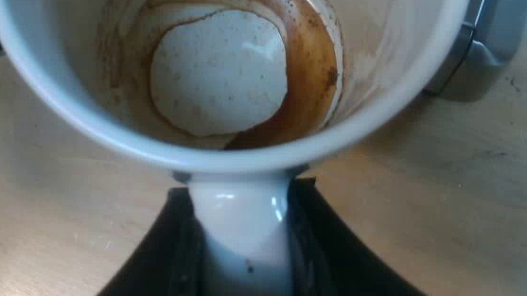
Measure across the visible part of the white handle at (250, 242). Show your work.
Real size: about 1.4 cm
Edge pixels: (205, 243), (288, 242)
Apparent size = sqrt((288 - 205)^2 + (243 - 242)^2) = 83 px
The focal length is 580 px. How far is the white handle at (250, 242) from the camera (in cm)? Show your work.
Depth = focal length * real size / apparent size = 580 * 1.4 / 83 = 9.8 cm
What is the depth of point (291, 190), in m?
0.10
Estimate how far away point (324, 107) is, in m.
0.15
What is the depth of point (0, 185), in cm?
33.6
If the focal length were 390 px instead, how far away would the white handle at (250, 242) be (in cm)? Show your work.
Depth = focal length * real size / apparent size = 390 * 1.4 / 83 = 6.6 cm
